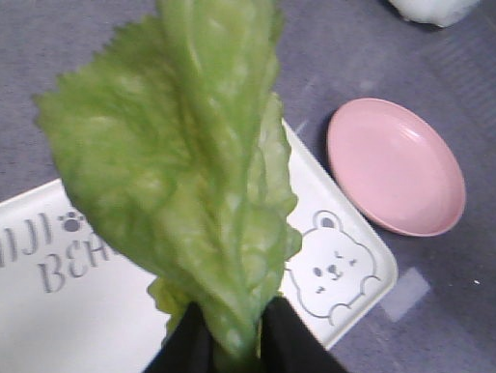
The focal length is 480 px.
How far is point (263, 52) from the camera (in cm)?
9.4
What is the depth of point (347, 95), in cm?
65.1
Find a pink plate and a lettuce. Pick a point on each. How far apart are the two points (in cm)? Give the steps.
Pink plate: at (394, 166), depth ≈ 61.3 cm
Lettuce: at (164, 130), depth ≈ 11.1 cm
Offset in the image plane ≈ 22.3 cm
Depth offset = 61.3 − 11.1 = 50.2 cm
Distance = √(offset in the image plane² + depth offset²) = √(22.3² + 50.2²) = 54.9 cm
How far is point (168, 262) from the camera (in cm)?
10.6
